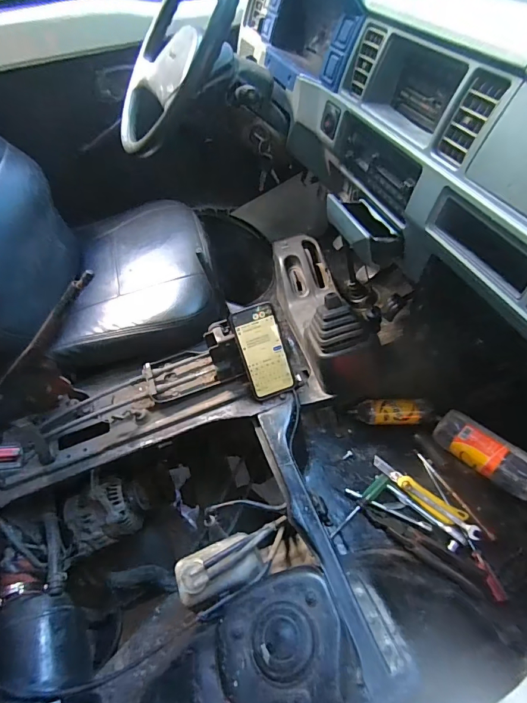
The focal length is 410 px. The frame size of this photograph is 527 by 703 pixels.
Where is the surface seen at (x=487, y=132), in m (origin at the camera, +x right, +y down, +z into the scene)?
(0.225, -0.220, 0.409)

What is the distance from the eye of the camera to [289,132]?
0.712m

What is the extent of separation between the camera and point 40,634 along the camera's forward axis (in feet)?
2.002

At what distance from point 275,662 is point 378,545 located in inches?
12.72

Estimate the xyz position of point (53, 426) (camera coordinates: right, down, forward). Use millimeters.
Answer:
(-380, 135, 737)

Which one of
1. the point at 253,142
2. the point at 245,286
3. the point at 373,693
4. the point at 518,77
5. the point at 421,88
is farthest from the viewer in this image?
the point at 245,286

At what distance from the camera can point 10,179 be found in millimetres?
784

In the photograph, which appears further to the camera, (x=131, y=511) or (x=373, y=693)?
(x=131, y=511)

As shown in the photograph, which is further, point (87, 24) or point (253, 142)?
point (87, 24)

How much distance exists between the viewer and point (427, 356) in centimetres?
87.0

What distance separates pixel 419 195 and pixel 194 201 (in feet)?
2.544

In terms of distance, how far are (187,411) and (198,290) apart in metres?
0.248

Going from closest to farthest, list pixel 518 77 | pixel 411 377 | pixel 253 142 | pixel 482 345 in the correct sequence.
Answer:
pixel 518 77 < pixel 253 142 < pixel 482 345 < pixel 411 377

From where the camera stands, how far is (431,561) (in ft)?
2.259

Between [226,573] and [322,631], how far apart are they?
18.2 centimetres

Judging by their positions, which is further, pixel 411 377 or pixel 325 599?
pixel 411 377

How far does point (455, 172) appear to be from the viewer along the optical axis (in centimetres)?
44.3

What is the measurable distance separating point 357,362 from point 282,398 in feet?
0.788

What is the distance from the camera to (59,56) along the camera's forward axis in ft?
2.777

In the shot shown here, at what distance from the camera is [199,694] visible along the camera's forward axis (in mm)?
509

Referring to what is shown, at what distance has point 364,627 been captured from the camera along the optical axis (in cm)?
51.2

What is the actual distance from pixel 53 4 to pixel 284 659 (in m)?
1.209

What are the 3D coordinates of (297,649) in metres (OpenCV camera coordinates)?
(0.040, 0.357, 0.488)
